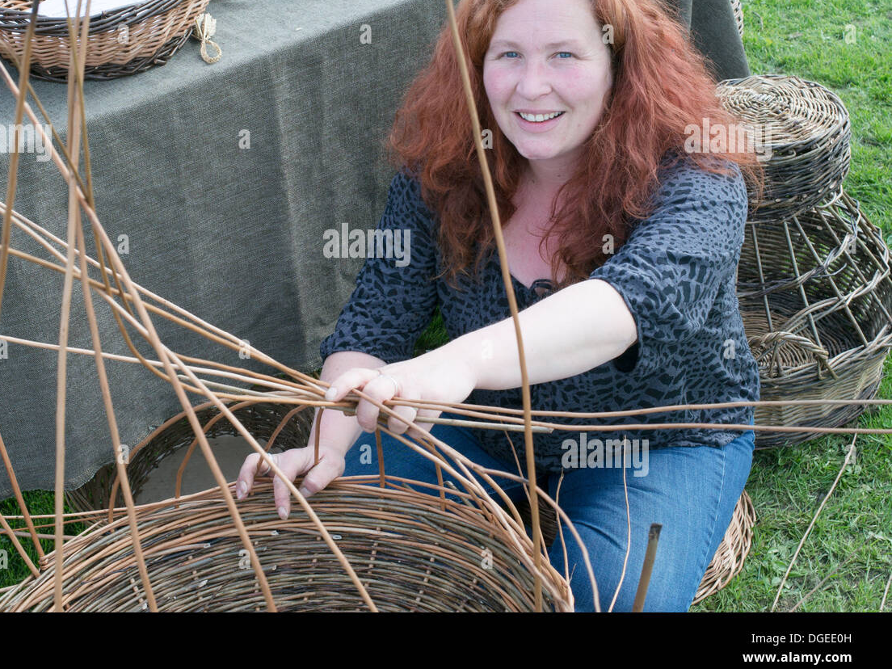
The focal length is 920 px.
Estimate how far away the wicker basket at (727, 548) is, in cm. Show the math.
Opposite edges: (745, 491), (693, 605)
Physical size ≈ 19.8 cm
Size in the image = sqrt((745 - 693)^2 + (605 - 491)^2) = 125 px
Distance = focal length * physical size / size in the image = 920 * 19.8 / 125 = 145.7 cm
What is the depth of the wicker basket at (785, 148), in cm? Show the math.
Opposite edges: (783, 75), (783, 219)
Physical size ≈ 25.2 cm
Size in the image = 219 - 75 = 144 px
Distance = focal length * physical size / size in the image = 920 * 25.2 / 144 = 161.0 cm
